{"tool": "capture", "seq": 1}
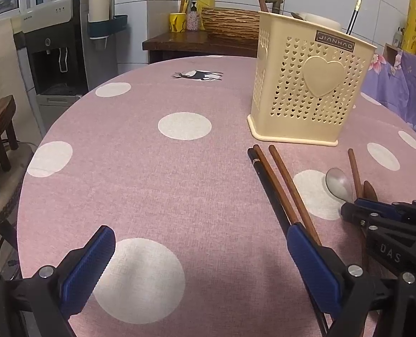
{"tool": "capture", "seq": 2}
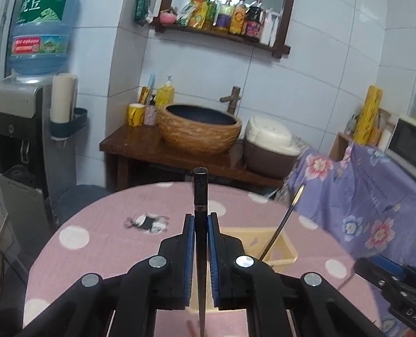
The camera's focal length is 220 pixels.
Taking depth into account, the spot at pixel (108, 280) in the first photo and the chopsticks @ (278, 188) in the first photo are 17.3 centimetres apart.
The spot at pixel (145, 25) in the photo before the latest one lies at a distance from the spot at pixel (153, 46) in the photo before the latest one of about 12.9 centimetres.
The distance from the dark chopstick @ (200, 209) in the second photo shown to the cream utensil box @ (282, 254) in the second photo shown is 26.5 centimetres.
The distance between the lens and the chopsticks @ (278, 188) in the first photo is 20.8 centimetres.
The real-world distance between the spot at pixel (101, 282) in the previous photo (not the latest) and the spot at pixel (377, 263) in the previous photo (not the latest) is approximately 24.1 centimetres.
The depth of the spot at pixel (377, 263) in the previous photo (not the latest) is 14.7 centimetres.
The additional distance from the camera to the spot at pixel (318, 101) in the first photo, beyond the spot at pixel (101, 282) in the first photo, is 10.1 centimetres.
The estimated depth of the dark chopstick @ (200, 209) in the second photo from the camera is 11.2 centimetres.
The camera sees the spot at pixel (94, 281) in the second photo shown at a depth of 5.9 centimetres.
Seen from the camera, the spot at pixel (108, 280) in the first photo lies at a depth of 13.5 centimetres.
